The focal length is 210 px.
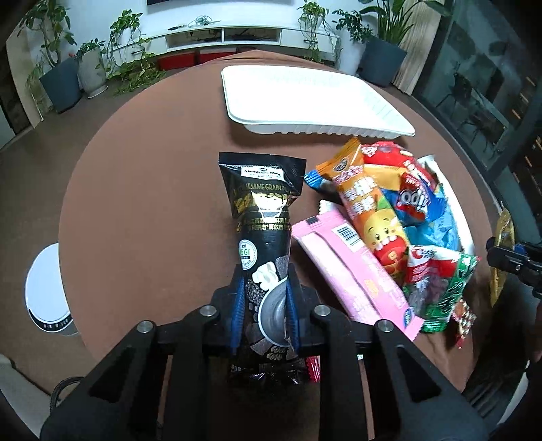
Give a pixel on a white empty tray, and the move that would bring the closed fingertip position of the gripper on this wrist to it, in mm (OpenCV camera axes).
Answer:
[305,98], offset (67, -228, 170)

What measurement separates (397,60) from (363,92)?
81.47 inches

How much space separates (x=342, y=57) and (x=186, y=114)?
2057 millimetres

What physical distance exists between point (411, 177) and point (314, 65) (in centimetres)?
42.8

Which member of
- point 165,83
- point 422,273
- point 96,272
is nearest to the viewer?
point 422,273

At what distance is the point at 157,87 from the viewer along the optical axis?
30.3cm

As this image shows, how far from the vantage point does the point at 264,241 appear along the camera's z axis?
10.5 cm

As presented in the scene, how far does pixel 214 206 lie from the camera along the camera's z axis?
181 mm

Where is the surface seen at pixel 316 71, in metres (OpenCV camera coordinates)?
(0.097, -0.272, 0.314)

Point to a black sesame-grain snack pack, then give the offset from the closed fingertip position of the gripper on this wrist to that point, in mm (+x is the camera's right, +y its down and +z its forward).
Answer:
(264, 217), offset (0, -35, -22)

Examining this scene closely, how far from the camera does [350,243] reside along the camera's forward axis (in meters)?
0.130

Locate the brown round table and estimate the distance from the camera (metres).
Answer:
(152,204), 0.177 metres

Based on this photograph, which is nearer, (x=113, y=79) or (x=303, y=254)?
(x=303, y=254)

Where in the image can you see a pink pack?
[352,268]

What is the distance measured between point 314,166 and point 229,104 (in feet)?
0.384

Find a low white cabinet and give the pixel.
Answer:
[220,34]

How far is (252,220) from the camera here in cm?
10.9

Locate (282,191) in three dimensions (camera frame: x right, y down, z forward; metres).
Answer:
(0.010, -0.014, 0.116)

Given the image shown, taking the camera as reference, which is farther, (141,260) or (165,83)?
(165,83)

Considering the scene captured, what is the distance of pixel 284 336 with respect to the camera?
8.8 centimetres

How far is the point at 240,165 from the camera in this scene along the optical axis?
119mm

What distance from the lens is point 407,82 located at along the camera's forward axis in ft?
5.439
